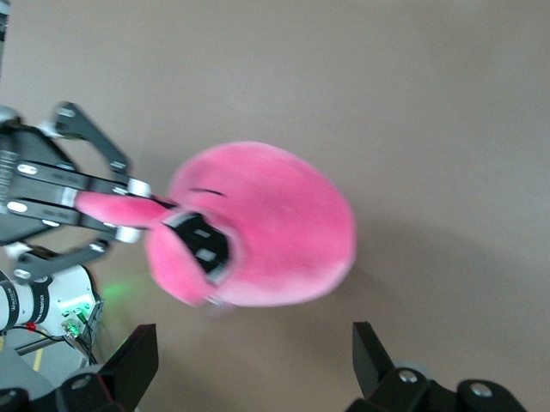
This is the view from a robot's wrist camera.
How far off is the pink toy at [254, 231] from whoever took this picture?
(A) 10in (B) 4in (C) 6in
A
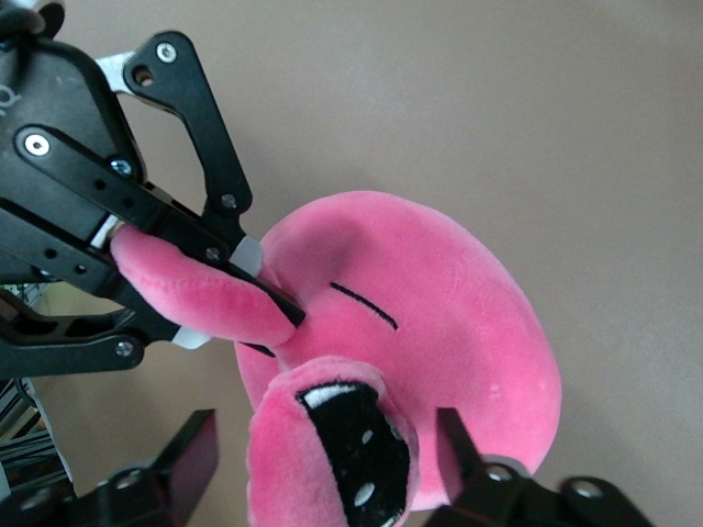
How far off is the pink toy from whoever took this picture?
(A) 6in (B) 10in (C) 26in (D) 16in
A
